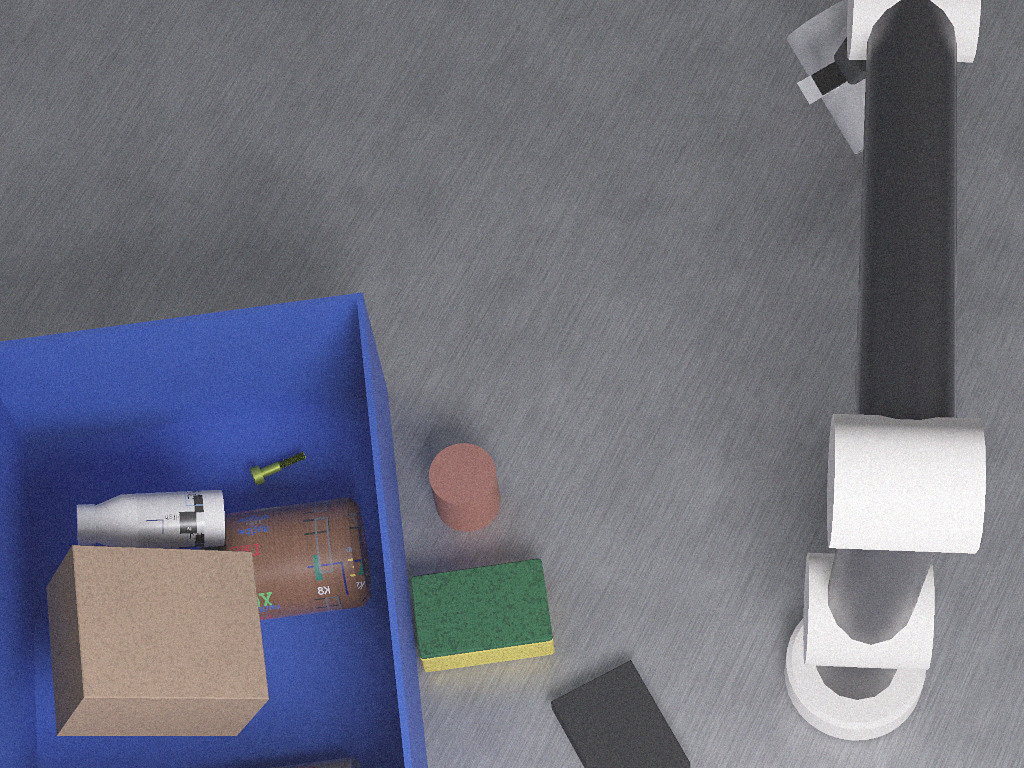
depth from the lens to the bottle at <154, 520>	1.70 meters
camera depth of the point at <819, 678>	1.72 meters
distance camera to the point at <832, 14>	1.86 meters
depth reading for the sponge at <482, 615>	1.76 meters
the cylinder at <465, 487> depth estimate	1.78 meters
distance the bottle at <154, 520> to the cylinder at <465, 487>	0.24 meters
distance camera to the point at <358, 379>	1.85 meters
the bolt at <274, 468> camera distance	1.85 meters
